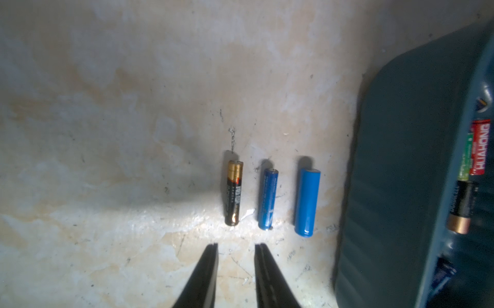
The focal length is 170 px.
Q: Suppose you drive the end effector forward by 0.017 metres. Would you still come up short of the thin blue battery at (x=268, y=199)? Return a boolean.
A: True
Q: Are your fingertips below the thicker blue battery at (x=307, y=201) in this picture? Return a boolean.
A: True.
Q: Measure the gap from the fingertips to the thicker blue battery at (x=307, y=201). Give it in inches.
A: Distance is 2.4 inches.
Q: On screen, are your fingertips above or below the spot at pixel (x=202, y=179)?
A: In the photo, the fingertips are below the spot at pixel (x=202, y=179).
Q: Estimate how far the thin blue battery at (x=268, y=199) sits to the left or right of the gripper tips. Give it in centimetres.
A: 1.9 centimetres to the right to line up with the thin blue battery at (x=268, y=199).
